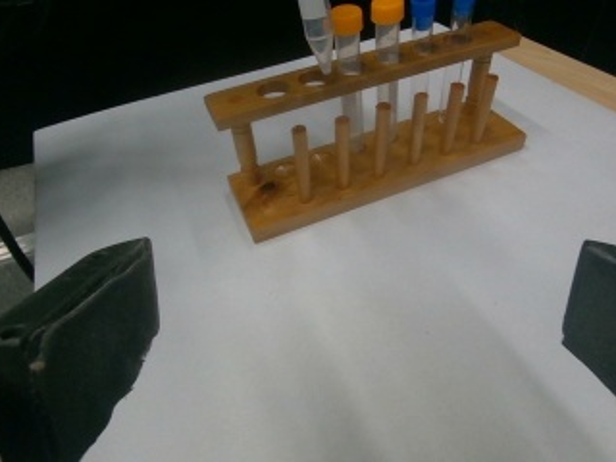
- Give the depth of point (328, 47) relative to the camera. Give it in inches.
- 9.0 in
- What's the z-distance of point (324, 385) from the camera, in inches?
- 8.8 in
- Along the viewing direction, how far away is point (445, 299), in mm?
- 254 mm
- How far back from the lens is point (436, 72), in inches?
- 18.0 in
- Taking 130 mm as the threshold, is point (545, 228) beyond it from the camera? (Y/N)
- Y
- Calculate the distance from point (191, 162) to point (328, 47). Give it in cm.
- 19.2 cm
